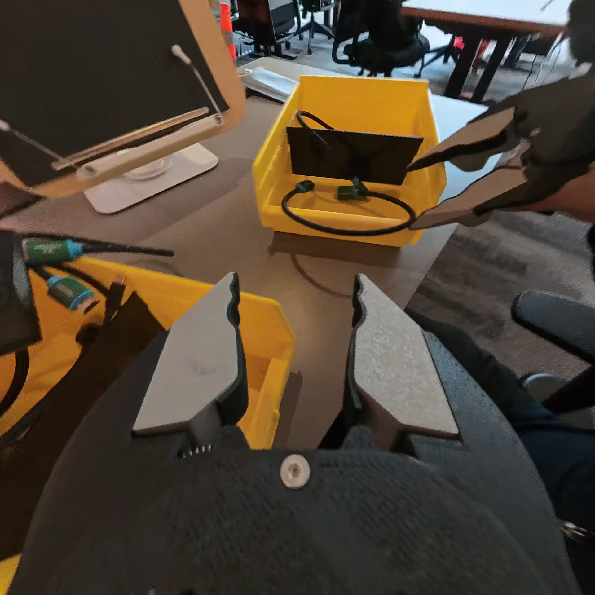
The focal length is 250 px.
Input: how far is it pixel (21, 276) to the white stand at (154, 174)
Output: roughly 34.1 centimetres
Input: Estimate the distance from the camera to the black panel at (354, 157).
Output: roughly 39.1 centimetres
Input: So which is further, the white stand at (154, 174) or pixel (442, 556)?
Output: the white stand at (154, 174)
Input: depth of pixel (190, 181)
Output: roughly 44.7 centimetres
Input: Compare the depth of the thinner black lead at (300, 118) and pixel (56, 109); which is closer to the camera?
Output: pixel (56, 109)
